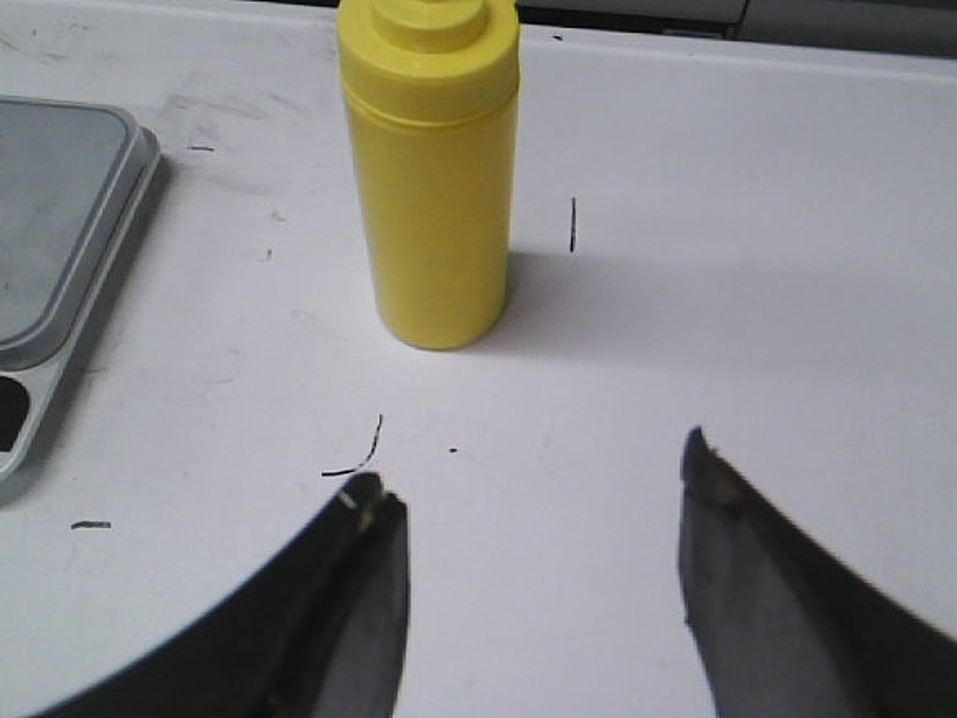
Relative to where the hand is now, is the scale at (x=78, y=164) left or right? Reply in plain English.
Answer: Relative to the end effector, the scale at (x=78, y=164) falls on the left.
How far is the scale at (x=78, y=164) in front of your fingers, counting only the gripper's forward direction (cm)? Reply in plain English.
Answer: Along the tool axis, the scale at (x=78, y=164) sits beyond the tool tip by 28.6 cm.
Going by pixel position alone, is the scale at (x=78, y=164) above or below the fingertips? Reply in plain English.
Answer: In the picture, the scale at (x=78, y=164) is above the fingertips.
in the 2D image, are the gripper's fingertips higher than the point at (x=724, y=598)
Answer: Yes.
